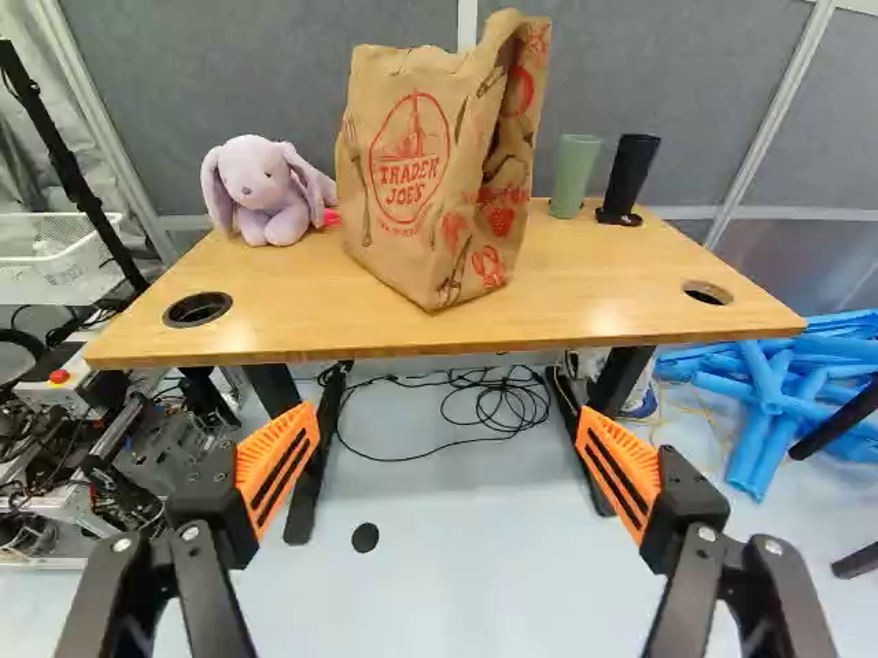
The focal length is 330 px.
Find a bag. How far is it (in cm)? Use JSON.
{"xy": [435, 177], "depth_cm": 46.1}
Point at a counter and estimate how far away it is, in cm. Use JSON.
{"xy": [604, 303], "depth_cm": 53.3}
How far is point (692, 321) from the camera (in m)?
0.503
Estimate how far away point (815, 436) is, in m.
1.047
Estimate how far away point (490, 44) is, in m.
0.344
